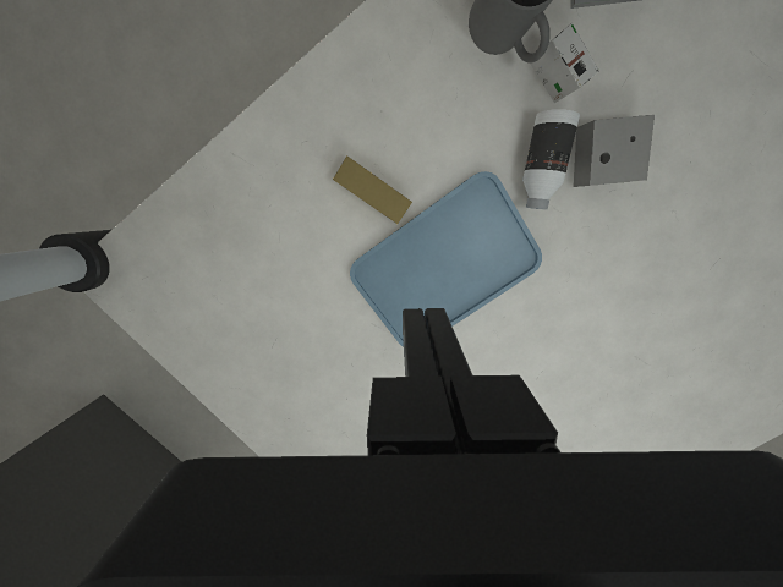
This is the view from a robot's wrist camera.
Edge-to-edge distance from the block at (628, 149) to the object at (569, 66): 48mm
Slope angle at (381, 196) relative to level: 0 deg
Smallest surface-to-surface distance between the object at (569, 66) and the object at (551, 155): 23mm
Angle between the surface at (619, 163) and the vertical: 90 deg
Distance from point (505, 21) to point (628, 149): 237mm
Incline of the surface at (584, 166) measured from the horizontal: 90 deg
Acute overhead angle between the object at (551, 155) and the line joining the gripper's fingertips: 82 deg
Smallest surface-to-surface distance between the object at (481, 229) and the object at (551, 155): 12mm
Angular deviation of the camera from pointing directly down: 16 deg
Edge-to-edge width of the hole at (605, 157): 15mm
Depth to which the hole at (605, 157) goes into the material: 17mm
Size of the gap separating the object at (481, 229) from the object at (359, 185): 8mm
